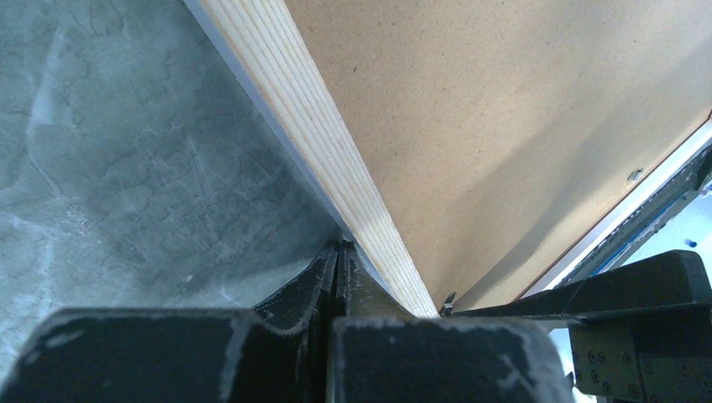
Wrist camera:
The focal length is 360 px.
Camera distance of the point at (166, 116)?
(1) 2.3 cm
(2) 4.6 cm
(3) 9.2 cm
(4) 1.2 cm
(3) 9.2 cm

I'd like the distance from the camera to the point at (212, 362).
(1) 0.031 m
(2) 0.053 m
(1) 0.031 m

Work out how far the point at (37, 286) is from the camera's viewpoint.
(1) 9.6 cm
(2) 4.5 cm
(1) 9.6 cm

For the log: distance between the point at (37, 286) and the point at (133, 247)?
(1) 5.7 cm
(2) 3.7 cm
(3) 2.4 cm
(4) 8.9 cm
(3) 2.4 cm

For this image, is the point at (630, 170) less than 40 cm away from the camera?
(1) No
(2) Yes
(2) Yes

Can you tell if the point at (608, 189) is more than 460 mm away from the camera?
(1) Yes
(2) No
(2) No

